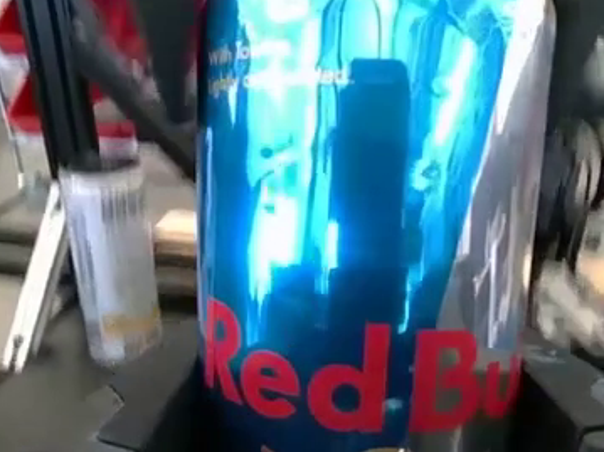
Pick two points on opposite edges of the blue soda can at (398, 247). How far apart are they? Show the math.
Real span ~ 4.7 cm
Endpoints: (199, 247), (529, 247)
Span in the image = 529 - 199 = 330 px
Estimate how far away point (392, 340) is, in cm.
7.1
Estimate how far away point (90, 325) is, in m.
0.414
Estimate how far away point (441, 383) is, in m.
0.073
